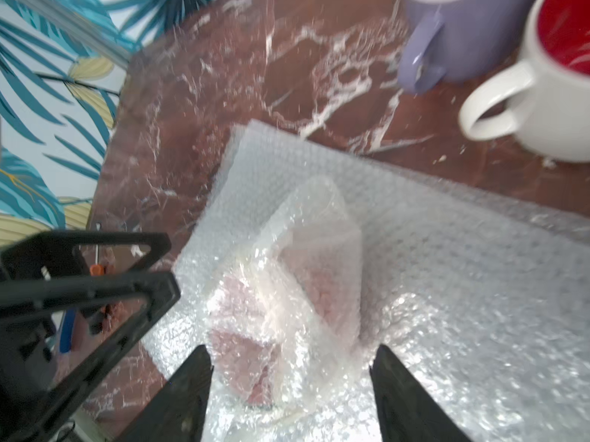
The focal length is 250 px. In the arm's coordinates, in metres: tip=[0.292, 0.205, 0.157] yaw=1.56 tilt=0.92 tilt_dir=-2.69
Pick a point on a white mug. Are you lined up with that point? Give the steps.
White mug: pixel (579, 117)
Spot straight below the gripper: (377, 331)
Error right in the image ≈ 0.130 m
Error up in the image ≈ 0.108 m
Image right, in the arm's axes = (cos(yaw), sin(yaw)) = (cos(1.56), sin(1.56)) = (0.011, 1.000)
Image up, in the arm's axes = (-sin(yaw), cos(yaw)) = (-1.000, 0.011)
Move = error right * image right + error up * image up = 0.130 * (0.011, 1.000) + 0.108 * (-1.000, 0.011) = (-0.107, 0.131) m
Target = tip + move = (0.292, 0.205) + (-0.107, 0.131) = (0.185, 0.336) m
Distance to move = sqrt((-0.107)^2 + 0.131^2) = 0.169 m
Lined up (within 0.02 m)? 0.169 >= 0.02, so no
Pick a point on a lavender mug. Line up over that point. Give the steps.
Lavender mug: pixel (466, 27)
Spot straight below the gripper: (377, 331)
Error right in the image ≈ 0.092 m
Error up in the image ≈ 0.181 m
Image right, in the arm's axes = (cos(yaw), sin(yaw)) = (cos(1.56), sin(1.56)) = (0.011, 1.000)
Image up, in the arm's axes = (-sin(yaw), cos(yaw)) = (-1.000, 0.011)
Move = error right * image right + error up * image up = 0.092 * (0.011, 1.000) + 0.181 * (-1.000, 0.011) = (-0.180, 0.094) m
Target = tip + move = (0.292, 0.205) + (-0.180, 0.094) = (0.112, 0.299) m
Distance to move = sqrt((-0.180)^2 + 0.094^2) = 0.203 m
Already lined up (within 0.02 m)? 0.203 >= 0.02, so no
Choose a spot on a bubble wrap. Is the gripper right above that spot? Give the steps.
Bubble wrap: pixel (509, 298)
Spot straight below the gripper: (377, 331)
Error right in the image ≈ 0.091 m
Error up in the image ≈ 0.023 m
Image right, in the arm's axes = (cos(yaw), sin(yaw)) = (cos(1.56), sin(1.56)) = (0.011, 1.000)
Image up, in the arm's axes = (-sin(yaw), cos(yaw)) = (-1.000, 0.011)
Move = error right * image right + error up * image up = 0.091 * (0.011, 1.000) + 0.023 * (-1.000, 0.011) = (-0.022, 0.091) m
Target = tip + move = (0.292, 0.205) + (-0.022, 0.091) = (0.270, 0.296) m
Distance to move = sqrt((-0.022)^2 + 0.091^2) = 0.094 m
Lined up (within 0.02 m)? 0.094 >= 0.02, so no
